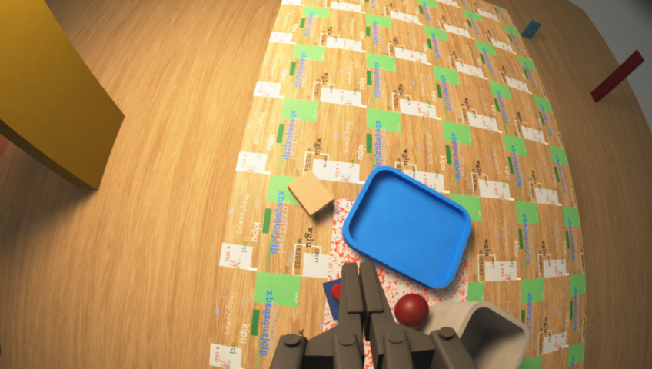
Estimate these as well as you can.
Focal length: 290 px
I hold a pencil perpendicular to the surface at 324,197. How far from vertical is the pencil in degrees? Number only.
0

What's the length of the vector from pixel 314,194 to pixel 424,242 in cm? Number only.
21.6

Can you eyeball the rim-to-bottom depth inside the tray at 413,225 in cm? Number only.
1.6

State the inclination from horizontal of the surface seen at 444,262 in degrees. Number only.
0

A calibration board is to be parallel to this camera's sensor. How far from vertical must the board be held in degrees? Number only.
68

